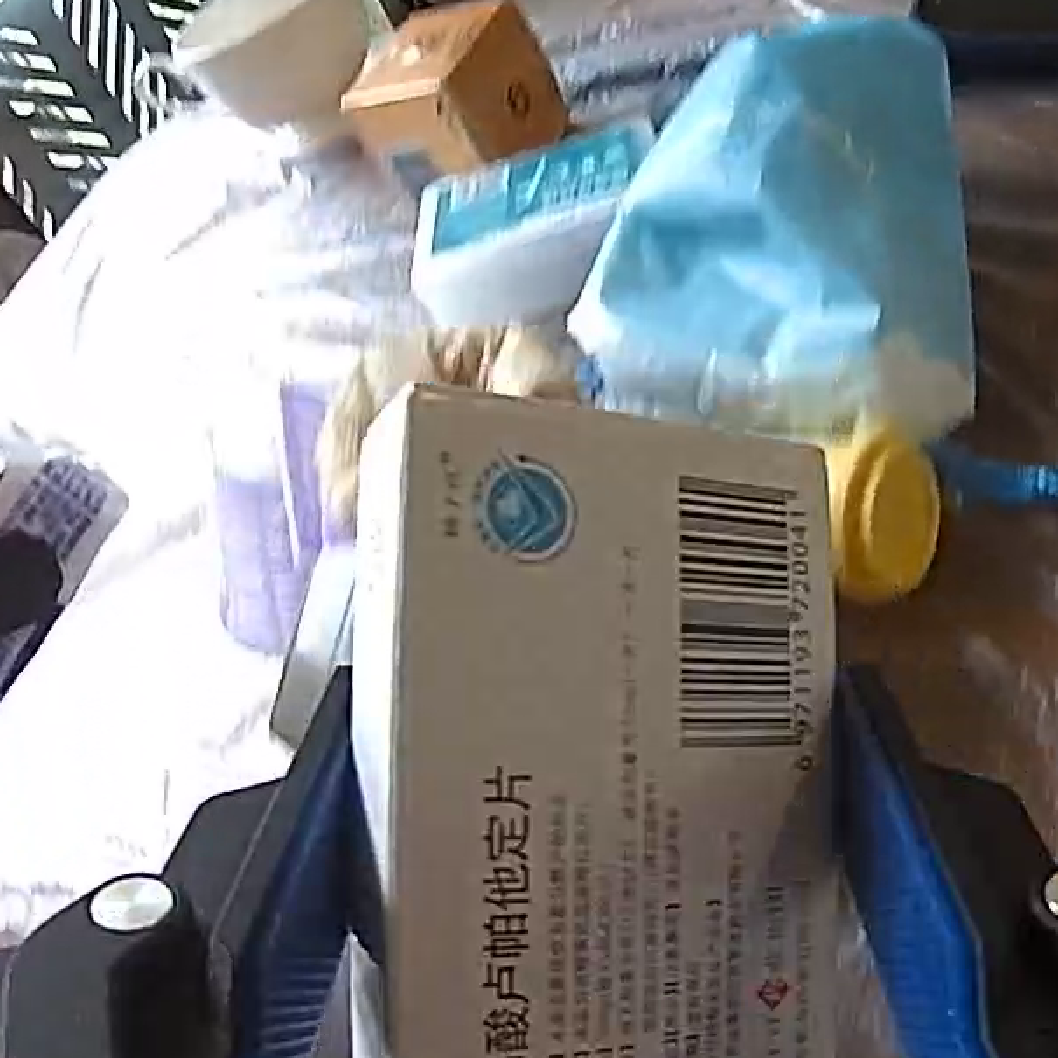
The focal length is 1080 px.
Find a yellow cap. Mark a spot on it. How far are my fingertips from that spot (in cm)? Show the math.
Where the fingertips would meet: at (624, 741), depth ~ 12.9 cm
Yellow cap: at (880, 481), depth ~ 20.7 cm
Forward = object depth - fingertip depth = 20.7 - 12.9 = 7.8 cm
Right of the fingertips ~ 5.1 cm
Down from the fingertips ~ -2.9 cm
Total distance = sqrt(forward**2 + right**2 + down**2) = sqrt(7.8**2 + 5.1**2 + (-2.9)**2) = 9.8 cm
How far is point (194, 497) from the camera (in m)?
0.33
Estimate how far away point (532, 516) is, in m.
0.10
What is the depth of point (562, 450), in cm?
10.3
